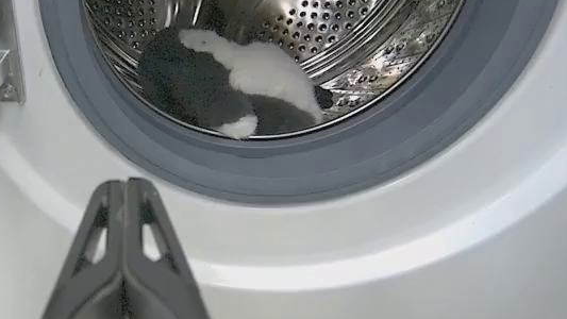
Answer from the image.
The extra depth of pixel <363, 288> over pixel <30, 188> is 9.5cm.
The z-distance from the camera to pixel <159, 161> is 41.1cm.
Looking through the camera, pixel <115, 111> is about 38.2cm away.
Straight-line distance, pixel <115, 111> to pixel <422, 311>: 32.3cm.
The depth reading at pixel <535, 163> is 45.6cm.
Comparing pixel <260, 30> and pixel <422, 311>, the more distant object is pixel <260, 30>.
